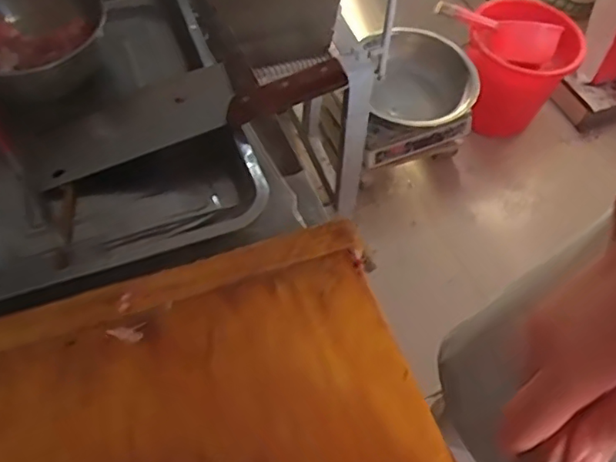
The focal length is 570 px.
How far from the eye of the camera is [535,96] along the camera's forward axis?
1.736m

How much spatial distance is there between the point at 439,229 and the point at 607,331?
137.1 centimetres

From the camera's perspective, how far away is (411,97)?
158.0 cm

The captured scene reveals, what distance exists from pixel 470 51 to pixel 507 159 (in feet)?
1.143

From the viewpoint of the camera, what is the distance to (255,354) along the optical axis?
16.84 inches

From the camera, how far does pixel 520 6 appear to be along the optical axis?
1743 millimetres

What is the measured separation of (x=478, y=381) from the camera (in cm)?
66.7

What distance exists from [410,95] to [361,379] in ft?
4.198

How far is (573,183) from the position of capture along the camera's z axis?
179.4cm

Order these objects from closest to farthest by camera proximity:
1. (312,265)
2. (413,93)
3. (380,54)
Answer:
(312,265)
(380,54)
(413,93)

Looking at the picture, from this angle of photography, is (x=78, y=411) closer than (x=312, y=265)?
Yes

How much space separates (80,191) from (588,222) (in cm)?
163.9

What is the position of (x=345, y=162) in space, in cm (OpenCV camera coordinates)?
(8.9, -16.1, 134.7)

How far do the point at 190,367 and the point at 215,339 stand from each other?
27 millimetres

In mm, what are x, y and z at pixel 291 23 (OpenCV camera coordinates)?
(-30, -382, 1047)

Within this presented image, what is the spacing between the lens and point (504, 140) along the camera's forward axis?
1759mm

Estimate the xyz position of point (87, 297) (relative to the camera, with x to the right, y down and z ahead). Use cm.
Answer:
(-16.9, 5.1, 43.7)

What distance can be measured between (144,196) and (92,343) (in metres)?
0.167

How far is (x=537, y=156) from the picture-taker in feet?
5.883

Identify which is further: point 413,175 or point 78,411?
point 413,175

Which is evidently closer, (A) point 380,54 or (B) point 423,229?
(A) point 380,54

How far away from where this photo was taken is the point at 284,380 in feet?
1.388

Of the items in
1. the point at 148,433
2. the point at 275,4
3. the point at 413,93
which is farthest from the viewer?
the point at 413,93
